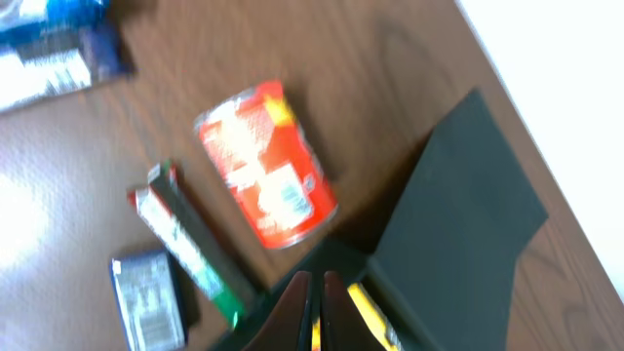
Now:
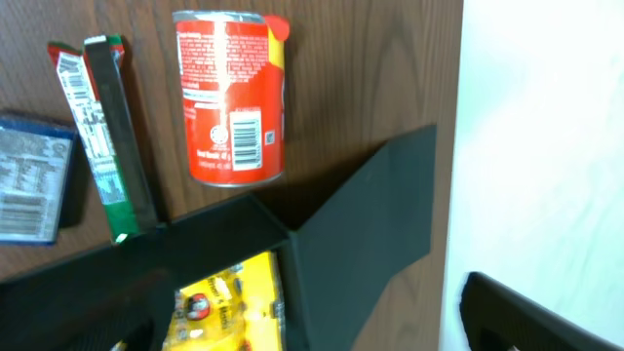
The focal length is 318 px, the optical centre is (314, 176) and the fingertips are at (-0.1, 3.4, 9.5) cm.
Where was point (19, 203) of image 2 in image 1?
[151, 324]
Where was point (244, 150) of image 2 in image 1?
[292, 203]
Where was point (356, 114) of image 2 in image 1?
[388, 121]
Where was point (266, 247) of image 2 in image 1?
[352, 281]
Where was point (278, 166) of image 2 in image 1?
[330, 202]
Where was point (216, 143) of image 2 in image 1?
[268, 210]
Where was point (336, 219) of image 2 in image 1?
[412, 227]
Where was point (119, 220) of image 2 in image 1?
[227, 307]
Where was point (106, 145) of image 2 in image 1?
[193, 250]
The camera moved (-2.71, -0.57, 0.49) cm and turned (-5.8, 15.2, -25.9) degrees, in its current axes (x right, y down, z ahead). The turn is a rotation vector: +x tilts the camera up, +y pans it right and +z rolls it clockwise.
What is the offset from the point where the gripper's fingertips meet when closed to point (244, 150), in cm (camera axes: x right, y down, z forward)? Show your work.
In image 1: (292, 203)
Lens distortion: small
Corrected for the turn = (292, 203) rotated by (5.8, -15.2, 25.9) degrees = (204, 140)
Shift in x = 204 - 244 = -40 px
Pixels from centre = 204 - 314 = -110 px
Depth = (focal length * move right - pixels from centre * move ahead) / shift = (318 * (-2.71) - (-110) * 0.49) / (-40) = (-861.78 - (-53.9)) / (-40) = -807.88 / (-40) = 20.2 cm
Right of the camera = (x - centre x) * depth / focal length = (244 - 314) * 20.2 / 318 = -4.4 cm
Down from the camera = (y - centre y) * depth / focal length = (150 - 176) * 20.2 / 318 = -1.7 cm
Offset = (right, down, depth) - fingertips = (-4.4, -1.7, 20.2) - (-0.1, 3.4, 9.5) = (-4.3, -5.1, 10.7) cm
If I closed now, would that point be between the fingertips? no
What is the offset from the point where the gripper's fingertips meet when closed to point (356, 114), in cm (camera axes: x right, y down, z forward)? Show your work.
In image 1: (388, 121)
Lens distortion: small
Corrected for the turn = (388, 121) rotated by (5.8, -15.2, 25.9) degrees = (329, 110)
Shift in x = 329 - 356 = -27 px
Pixels from centre = 329 - 314 = 15 px
Depth = (focal length * move right - pixels from centre * move ahead) / shift = (318 * (-2.71) - 15 * 0.49) / (-27) = (-861.78 - 7.35) / (-27) = -869.13 / (-27) = 32.2 cm
Right of the camera = (x - centre x) * depth / focal length = (356 - 314) * 32.2 / 318 = 4.3 cm
Down from the camera = (y - centre y) * depth / focal length = (114 - 176) * 32.2 / 318 = -6.3 cm
Offset = (right, down, depth) - fingertips = (4.3, -6.3, 32.2) - (-0.1, 3.4, 9.5) = (4.4, -9.7, 22.7) cm
If I closed now, would that point be between the fingertips? no
